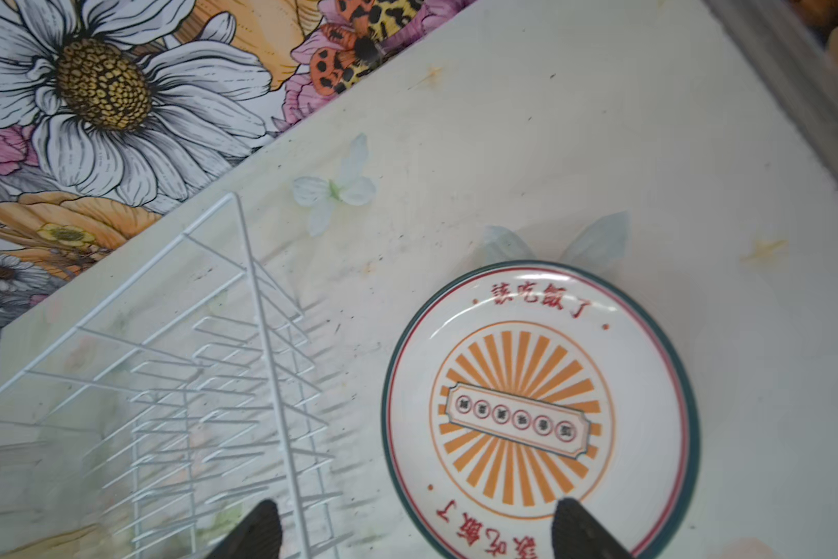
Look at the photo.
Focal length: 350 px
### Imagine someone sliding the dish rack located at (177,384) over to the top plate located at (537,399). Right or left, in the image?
right

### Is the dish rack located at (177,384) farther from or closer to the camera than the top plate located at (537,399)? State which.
farther

